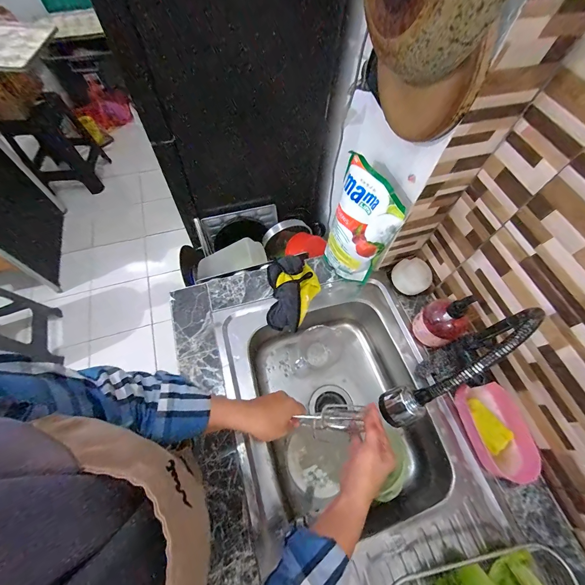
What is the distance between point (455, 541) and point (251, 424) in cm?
43.4

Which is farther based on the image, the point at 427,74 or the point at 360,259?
the point at 360,259

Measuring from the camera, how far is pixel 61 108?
1.606 metres

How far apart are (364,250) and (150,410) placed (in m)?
0.450

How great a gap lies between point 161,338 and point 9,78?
4.480 feet

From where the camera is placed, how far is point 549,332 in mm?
416

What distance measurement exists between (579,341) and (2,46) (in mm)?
2240

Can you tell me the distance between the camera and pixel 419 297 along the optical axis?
2.132ft

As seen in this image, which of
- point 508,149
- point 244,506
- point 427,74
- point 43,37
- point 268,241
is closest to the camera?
point 427,74

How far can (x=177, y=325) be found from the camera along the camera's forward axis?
611mm

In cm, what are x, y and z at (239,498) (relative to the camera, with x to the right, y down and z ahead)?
(-9.1, 35.7, 47.5)

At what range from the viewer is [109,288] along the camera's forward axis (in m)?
1.509

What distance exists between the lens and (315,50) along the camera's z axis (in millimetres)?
768

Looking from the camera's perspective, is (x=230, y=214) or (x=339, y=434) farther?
(x=230, y=214)

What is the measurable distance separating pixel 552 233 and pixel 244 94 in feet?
2.867

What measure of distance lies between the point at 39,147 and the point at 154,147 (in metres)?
1.477

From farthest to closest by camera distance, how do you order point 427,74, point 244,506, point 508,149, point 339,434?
1. point 339,434
2. point 244,506
3. point 508,149
4. point 427,74

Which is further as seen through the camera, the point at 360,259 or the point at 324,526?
the point at 360,259

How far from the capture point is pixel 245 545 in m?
0.445

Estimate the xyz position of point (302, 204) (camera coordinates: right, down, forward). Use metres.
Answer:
(0.042, -0.363, 1.138)

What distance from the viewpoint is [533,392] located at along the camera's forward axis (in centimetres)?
46.5

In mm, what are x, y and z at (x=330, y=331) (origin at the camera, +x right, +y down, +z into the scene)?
(103, 107, 752)

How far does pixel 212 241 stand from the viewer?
1124 mm
